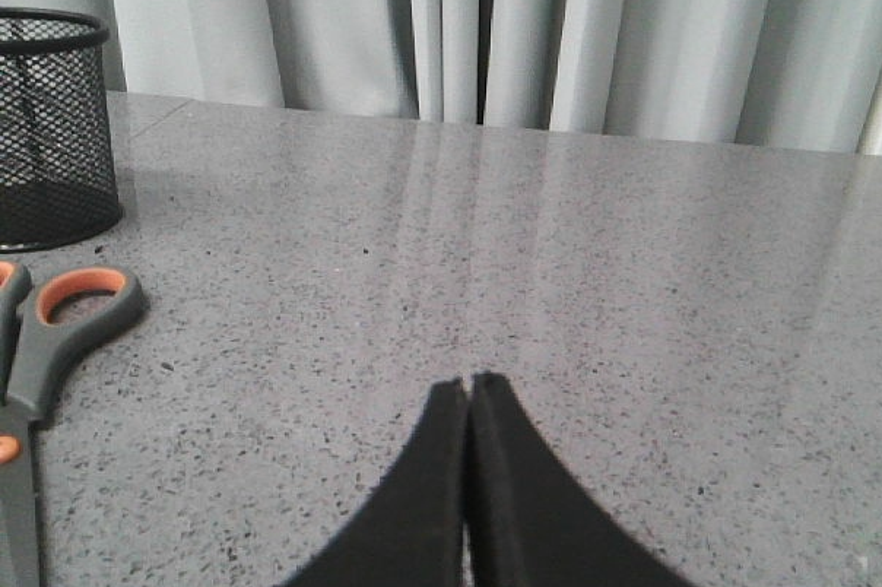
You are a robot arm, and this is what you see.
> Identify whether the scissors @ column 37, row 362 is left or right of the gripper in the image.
left
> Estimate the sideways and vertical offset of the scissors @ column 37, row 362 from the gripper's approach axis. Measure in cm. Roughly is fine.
left: 15 centimeters, then down: 6 centimeters
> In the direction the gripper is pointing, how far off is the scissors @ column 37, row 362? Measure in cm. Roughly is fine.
roughly 12 centimeters
